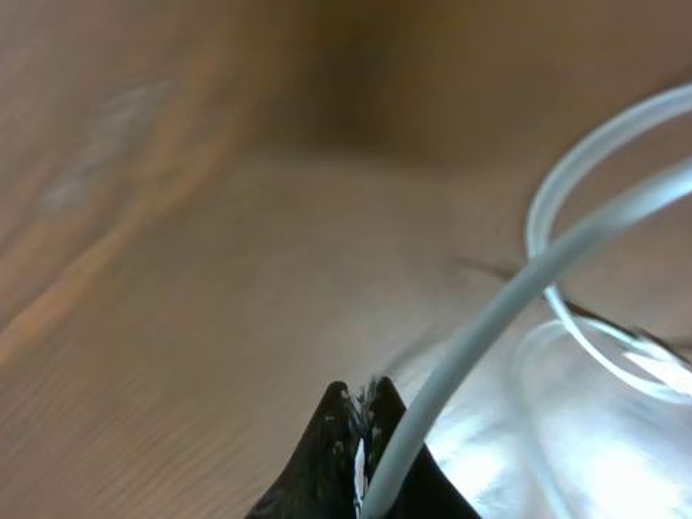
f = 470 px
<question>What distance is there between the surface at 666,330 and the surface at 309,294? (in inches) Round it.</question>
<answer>5 in</answer>
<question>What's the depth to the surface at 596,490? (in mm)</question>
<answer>186 mm</answer>
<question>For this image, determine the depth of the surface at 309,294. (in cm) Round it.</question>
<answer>20 cm</answer>
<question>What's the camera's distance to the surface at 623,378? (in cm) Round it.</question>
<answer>18 cm</answer>
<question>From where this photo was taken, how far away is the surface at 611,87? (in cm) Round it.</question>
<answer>16 cm</answer>
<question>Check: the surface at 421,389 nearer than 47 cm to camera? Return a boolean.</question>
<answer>True</answer>
